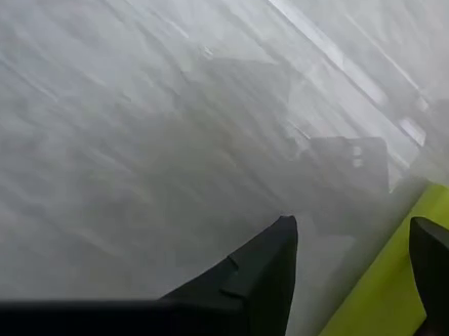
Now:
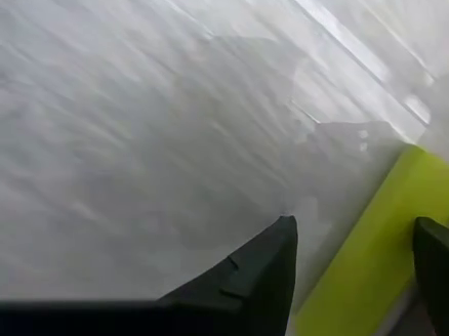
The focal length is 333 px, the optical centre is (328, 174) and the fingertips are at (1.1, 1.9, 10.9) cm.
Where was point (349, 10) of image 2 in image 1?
[345, 36]
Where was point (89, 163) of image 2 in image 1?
[97, 190]
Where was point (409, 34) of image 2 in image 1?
[403, 60]
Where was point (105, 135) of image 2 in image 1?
[113, 162]
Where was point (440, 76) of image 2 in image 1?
[434, 100]
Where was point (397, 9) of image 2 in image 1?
[392, 37]
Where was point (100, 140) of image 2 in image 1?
[108, 167]
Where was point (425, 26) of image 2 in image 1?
[419, 53]
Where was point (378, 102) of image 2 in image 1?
[373, 123]
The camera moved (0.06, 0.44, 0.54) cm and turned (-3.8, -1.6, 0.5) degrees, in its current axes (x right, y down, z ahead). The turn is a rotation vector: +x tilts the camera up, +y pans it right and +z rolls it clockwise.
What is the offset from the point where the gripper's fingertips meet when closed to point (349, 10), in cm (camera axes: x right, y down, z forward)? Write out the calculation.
Same point in image 1: (345, 36)
Lens distortion: small
With the camera's turn undone = (345, 36) rotated by (3.8, 1.6, -0.5) degrees = (354, 9)
Disparity in x = 354 - 349 = 5 px, too small to triangulate
Estimated depth ≈ 10.3 cm
Right of the camera = (x - centre x) × depth / focal length = (349 - 328) × 10.3 / 333 = 0.6 cm
Down from the camera = (y - centre y) × depth / focal length = (10 - 174) × 10.3 / 333 = -5.1 cm
Offset = (right, down, depth) - fingertips = (0.6, -5.1, 10.3) - (1.1, 1.9, 10.9) = (-0.5, -7.0, -0.6) cm
Between the fingers? no
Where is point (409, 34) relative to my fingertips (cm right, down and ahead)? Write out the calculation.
Same point in image 1: (403, 60)
Lens distortion: too large to triangulate
Estimated depth ≈ 10.9 cm
Right of the camera = (x - centre x) × depth / focal length = (409 - 328) × 10.9 / 333 = 2.7 cm
Down from the camera = (y - centre y) × depth / focal length = (34 - 174) × 10.9 / 333 = -4.6 cm
Offset = (right, down, depth) - fingertips = (2.7, -4.6, 10.9) - (1.1, 1.9, 10.9) = (1.6, -6.5, 0.0) cm
Between the fingers? no
